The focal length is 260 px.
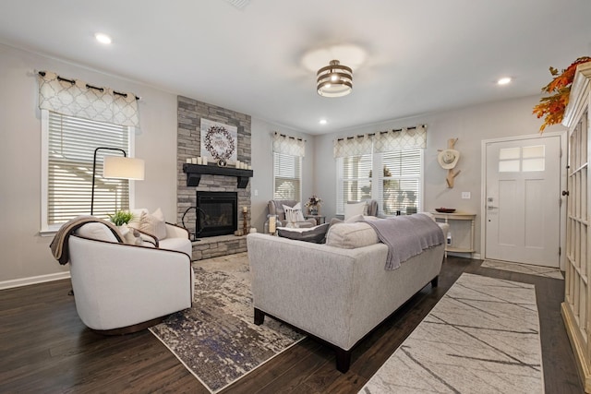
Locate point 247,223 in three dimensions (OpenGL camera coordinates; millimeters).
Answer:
(-966, -544, -5340)

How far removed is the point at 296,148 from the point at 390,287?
16.3 ft

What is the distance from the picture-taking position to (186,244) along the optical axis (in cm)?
342

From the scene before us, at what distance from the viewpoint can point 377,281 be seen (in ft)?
5.82

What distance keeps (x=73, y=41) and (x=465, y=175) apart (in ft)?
19.7

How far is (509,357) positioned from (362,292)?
1.17 metres

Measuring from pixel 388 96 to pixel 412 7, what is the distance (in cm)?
209

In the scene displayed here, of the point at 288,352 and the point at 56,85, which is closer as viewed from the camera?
the point at 288,352

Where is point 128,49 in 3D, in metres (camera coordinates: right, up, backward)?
(-1.91, 1.69, -3.01)

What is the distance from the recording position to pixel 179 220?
4461 millimetres

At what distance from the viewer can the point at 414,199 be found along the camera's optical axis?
5.41 meters

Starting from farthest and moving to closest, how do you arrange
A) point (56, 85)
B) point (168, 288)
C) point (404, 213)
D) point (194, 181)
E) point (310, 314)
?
point (404, 213), point (194, 181), point (56, 85), point (168, 288), point (310, 314)

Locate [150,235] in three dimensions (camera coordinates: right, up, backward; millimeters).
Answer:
(-1649, -440, -2980)

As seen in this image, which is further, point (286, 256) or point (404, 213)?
point (404, 213)

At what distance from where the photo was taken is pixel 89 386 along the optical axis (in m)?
1.48

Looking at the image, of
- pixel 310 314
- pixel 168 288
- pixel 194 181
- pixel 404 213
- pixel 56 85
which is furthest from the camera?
pixel 404 213

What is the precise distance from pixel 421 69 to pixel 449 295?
2773 millimetres

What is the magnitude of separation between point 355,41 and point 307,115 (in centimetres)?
272

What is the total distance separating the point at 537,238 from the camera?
4.14 metres

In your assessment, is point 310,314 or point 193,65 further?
point 193,65

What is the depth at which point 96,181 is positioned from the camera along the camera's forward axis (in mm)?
3639

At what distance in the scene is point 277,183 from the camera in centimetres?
621

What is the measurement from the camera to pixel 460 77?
3.62 metres
